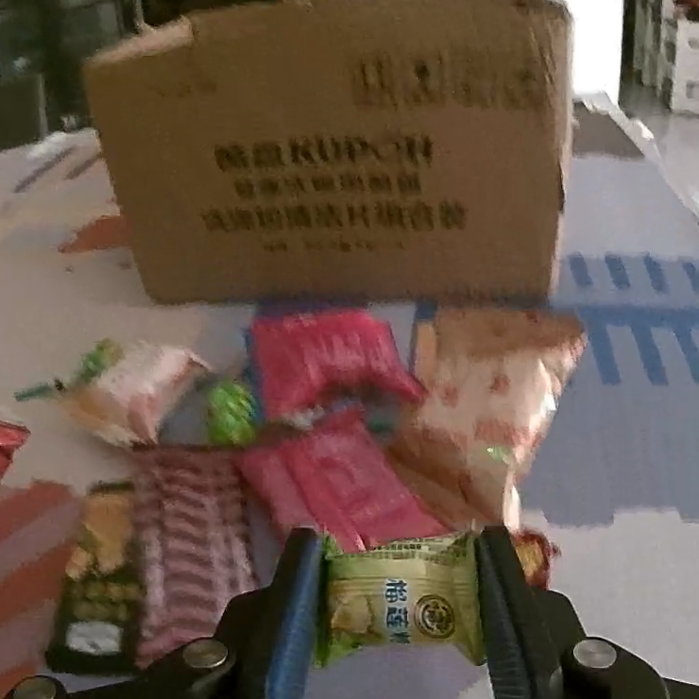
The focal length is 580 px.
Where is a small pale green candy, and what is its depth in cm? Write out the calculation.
Location: (229, 403)
Endpoints: (232, 381), (232, 445)
Apparent span = 445 − 381 = 64 px
True span ≈ 2.6 cm
Depth = focal length × true span / apparent span = 580 × 2.6 / 64 = 23.6 cm
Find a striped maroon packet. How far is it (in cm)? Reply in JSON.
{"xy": [192, 556], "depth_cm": 18.3}
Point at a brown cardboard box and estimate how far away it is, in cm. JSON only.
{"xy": [360, 144], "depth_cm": 24.4}
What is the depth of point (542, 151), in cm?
23.7
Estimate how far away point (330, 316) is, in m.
0.247
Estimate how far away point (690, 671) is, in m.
0.153
